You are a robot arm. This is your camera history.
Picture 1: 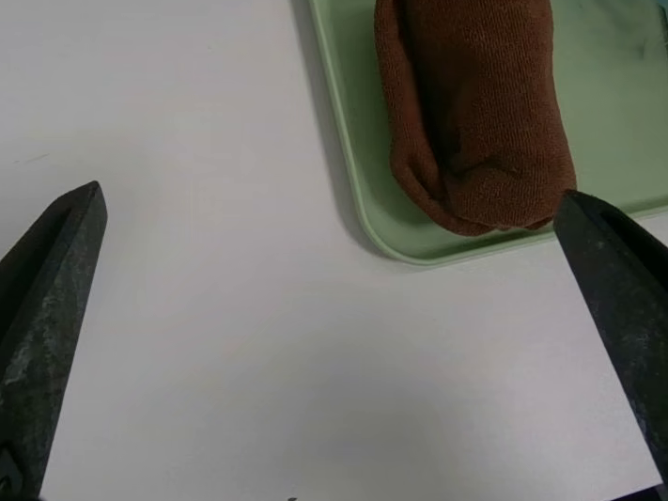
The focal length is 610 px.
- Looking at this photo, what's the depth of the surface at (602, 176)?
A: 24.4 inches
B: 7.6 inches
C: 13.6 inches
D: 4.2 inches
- C: 13.6 inches
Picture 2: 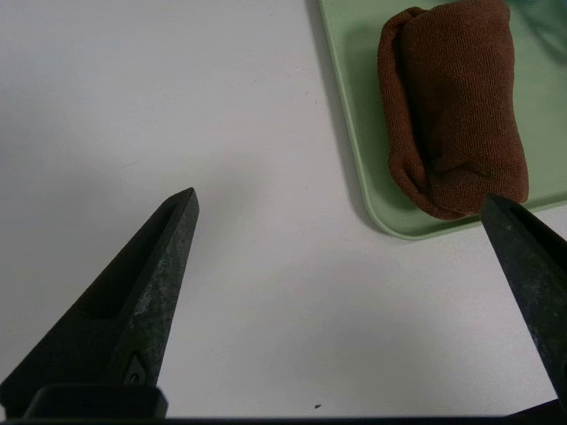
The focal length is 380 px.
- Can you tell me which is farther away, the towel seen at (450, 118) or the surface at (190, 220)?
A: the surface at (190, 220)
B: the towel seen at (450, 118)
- B: the towel seen at (450, 118)
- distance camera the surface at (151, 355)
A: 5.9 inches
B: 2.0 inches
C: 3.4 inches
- C: 3.4 inches
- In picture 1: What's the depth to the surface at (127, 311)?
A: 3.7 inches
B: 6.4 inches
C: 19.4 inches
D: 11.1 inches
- D: 11.1 inches
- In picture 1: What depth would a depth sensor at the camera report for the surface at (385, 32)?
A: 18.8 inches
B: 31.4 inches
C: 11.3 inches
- C: 11.3 inches
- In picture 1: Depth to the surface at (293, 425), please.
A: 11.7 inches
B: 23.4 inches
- A: 11.7 inches
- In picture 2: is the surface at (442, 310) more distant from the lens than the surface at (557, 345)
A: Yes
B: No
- A: Yes
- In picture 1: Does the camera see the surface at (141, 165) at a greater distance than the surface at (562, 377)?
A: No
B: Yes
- A: No
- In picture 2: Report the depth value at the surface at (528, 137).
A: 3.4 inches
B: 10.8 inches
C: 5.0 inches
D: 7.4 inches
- B: 10.8 inches
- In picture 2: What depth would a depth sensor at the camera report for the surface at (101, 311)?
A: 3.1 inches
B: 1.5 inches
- A: 3.1 inches
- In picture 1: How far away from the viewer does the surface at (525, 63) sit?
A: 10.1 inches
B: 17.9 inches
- A: 10.1 inches
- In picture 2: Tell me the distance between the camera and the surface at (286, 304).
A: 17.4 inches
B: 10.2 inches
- B: 10.2 inches
